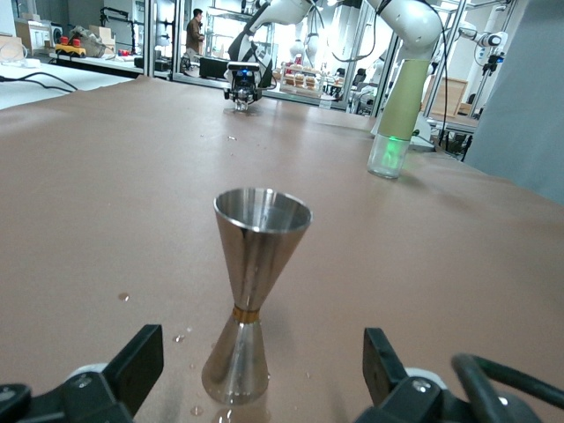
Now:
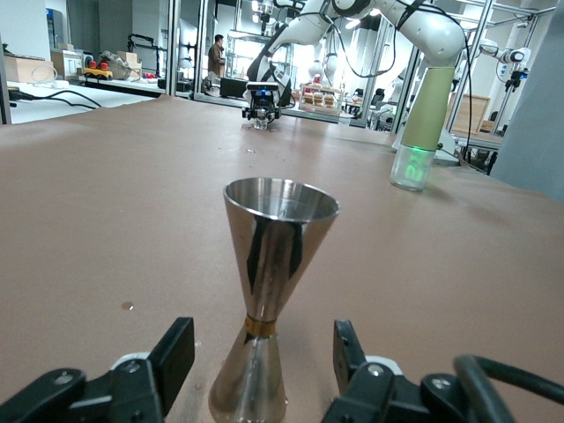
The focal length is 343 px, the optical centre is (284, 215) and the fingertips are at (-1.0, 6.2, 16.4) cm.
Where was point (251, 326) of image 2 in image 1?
[238, 314]
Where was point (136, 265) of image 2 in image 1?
[128, 258]
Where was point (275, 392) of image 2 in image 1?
[259, 369]
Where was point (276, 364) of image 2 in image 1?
[259, 345]
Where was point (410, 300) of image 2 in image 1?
[380, 285]
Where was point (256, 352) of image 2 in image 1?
[242, 336]
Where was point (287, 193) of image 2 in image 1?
[269, 201]
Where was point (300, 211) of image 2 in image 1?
[280, 219]
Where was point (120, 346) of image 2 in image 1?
[120, 334]
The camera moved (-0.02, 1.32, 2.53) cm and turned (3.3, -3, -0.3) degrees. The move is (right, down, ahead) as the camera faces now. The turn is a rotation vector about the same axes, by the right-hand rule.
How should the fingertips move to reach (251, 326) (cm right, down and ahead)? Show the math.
Match in image 1: (238, 314)
Lens distortion: small
With the camera's turn undone = (238, 314) rotated by (-3.3, 3, 0.3) degrees = (255, 335)
Shift in y = 335 - 326 = 9 px, too small to triangulate
Depth ≈ 16.0 cm
Right of the camera = (x - centre x) × depth / focal length = (251 - 284) × 16.0 / 343 = -1.5 cm
Down from the camera = (y - centre y) × depth / focal length = (326 - 215) × 16.0 / 343 = 5.2 cm
Offset = (right, down, depth) - fingertips = (-1.5, 5.2, 16.0) - (-1.0, 6.2, 16.4) = (-0.5, -1.0, -0.4) cm
Between the fingers? maybe
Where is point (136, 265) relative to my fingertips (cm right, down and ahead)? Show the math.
Match in image 1: (128, 258)
Lens distortion: small
With the camera's turn undone = (128, 258) rotated by (-3.3, 3, 0.3) degrees = (148, 276)
Shift in x = 148 - 136 = 12 px
Pixels from centre = 148 - 284 = -136 px
Depth = (focal length × move right - pixels from centre × move ahead) / shift = (343 × (-0.02) - (-136) × 2.53) / 12 = (-6.86 - (-344.08)) / 12 = 337.22 / 12 = 28.1 cm
Right of the camera ≈ -12.3 cm
Down from the camera ≈ 4.2 cm
Offset = (right, down, depth) - fingertips = (-12.3, 4.2, 28.1) - (-1.0, 6.2, 16.4) = (-11.3, -2.0, 11.7) cm
Between the fingers? no
